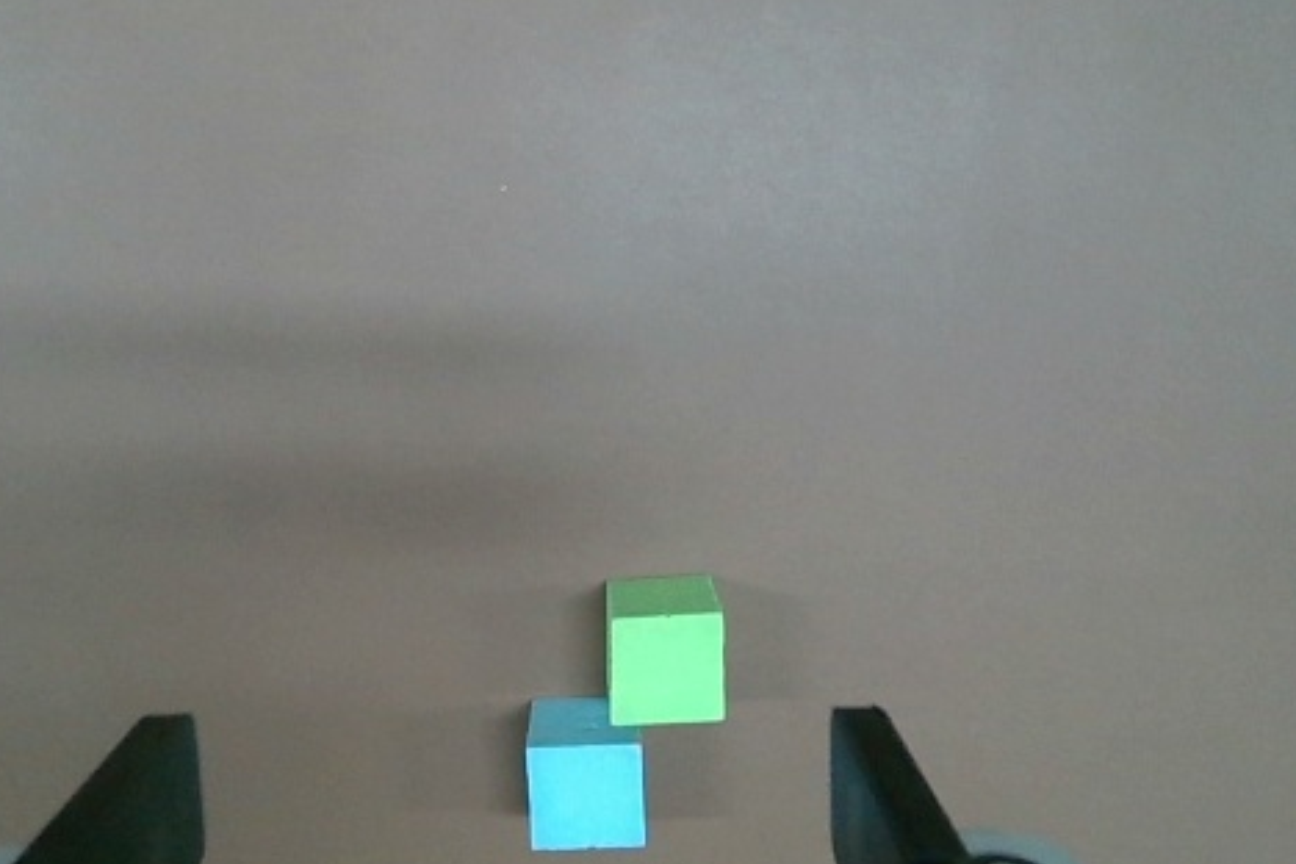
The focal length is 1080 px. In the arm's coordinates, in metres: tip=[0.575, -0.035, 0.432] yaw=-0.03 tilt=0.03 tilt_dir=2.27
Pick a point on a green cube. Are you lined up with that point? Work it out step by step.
Green cube: pixel (666, 621)
Spot straight below the gripper: (575, 366)
Gap right in the image ~ 0.047 m
Gap up in the image ~ -0.127 m
Image right, in the arm's axes = (cos(yaw), sin(yaw)) = (cos(-0.03), sin(-0.03)) = (1.000, -0.030)
Image up, in the arm's axes = (-sin(yaw), cos(yaw)) = (0.030, 1.000)
Move = gap right * image right + gap up * image up = 0.047 * (1.000, -0.030) + (-0.127) * (0.030, 1.000) = (0.043, -0.128) m
Target = tip + move = (0.575, -0.035) + (0.043, -0.128) = (0.618, -0.163) m
Length of the move = sqrt(0.043**2 + (-0.128)**2) = 0.135 m
Lined up (within 0.02 m)? 0.135 >= 0.02, so no
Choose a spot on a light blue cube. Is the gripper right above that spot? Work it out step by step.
Light blue cube: pixel (585, 760)
Spot straight below the gripper: (575, 366)
Gap right in the image ~ 0.004 m
Gap up in the image ~ -0.203 m
Image right, in the arm's axes = (cos(yaw), sin(yaw)) = (cos(-0.03), sin(-0.03)) = (1.000, -0.030)
Image up, in the arm's axes = (-sin(yaw), cos(yaw)) = (0.030, 1.000)
Move = gap right * image right + gap up * image up = 0.004 * (1.000, -0.030) + (-0.203) * (0.030, 1.000) = (-0.002, -0.203) m
Target = tip + move = (0.575, -0.035) + (-0.002, -0.203) = (0.573, -0.238) m
Length of the move = sqrt((-0.002)**2 + (-0.203)**2) = 0.203 m
Lined up (within 0.02 m)? 0.203 >= 0.02, so no
